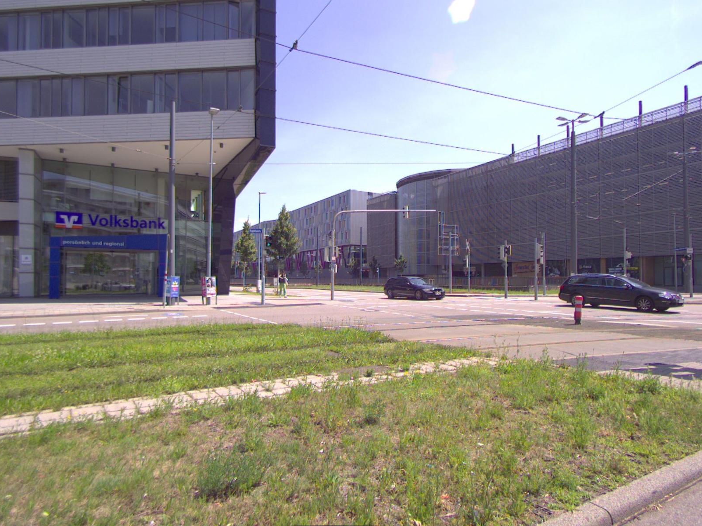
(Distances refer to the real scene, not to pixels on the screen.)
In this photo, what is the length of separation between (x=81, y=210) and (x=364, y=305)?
66.5 ft

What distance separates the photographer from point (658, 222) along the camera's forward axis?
59260 mm

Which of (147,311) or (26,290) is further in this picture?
(26,290)

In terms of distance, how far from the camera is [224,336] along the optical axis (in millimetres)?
8797

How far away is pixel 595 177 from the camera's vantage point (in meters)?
66.6

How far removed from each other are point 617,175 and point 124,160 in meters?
65.6

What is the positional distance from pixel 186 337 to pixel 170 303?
10.5m

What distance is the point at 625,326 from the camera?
39.6 ft

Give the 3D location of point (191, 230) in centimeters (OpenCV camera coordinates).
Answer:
(-1172, -229, 3122)

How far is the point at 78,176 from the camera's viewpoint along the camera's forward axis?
27.3m

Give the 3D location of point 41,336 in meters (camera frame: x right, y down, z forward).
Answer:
(-6.68, 1.53, 9.08)

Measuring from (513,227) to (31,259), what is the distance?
73338 millimetres

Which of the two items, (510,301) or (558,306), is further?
(510,301)

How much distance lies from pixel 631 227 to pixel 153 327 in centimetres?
6822

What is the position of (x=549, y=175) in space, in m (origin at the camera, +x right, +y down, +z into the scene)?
(32.80, -13.88, 72.79)

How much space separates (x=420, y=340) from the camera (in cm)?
864

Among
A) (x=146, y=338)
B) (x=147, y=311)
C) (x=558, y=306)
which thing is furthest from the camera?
(x=558, y=306)

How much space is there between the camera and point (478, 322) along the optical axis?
1261 cm

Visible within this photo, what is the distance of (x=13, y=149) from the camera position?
81.0ft

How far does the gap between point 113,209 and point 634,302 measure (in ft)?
97.3

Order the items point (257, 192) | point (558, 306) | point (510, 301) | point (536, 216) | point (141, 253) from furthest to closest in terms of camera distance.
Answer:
point (536, 216) → point (257, 192) → point (141, 253) → point (510, 301) → point (558, 306)

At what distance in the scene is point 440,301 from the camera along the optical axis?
21.6m

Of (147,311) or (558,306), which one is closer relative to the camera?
(147,311)
